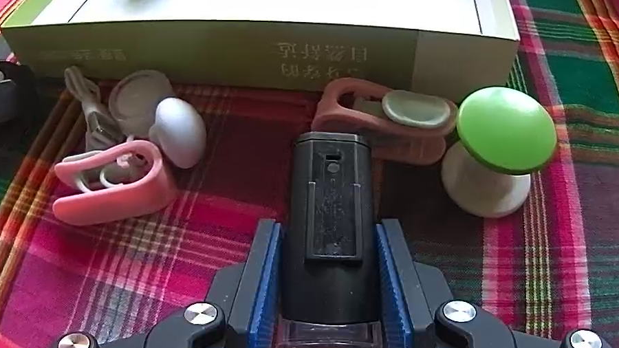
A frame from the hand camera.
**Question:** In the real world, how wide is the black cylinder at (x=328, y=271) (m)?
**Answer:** roughly 0.023 metres

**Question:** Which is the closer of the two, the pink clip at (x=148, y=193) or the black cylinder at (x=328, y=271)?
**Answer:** the black cylinder

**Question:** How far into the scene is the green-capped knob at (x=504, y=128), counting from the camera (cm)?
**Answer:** roughly 12.0 centimetres

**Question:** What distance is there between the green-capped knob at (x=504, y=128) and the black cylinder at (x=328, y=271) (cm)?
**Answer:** roughly 6.7 centimetres

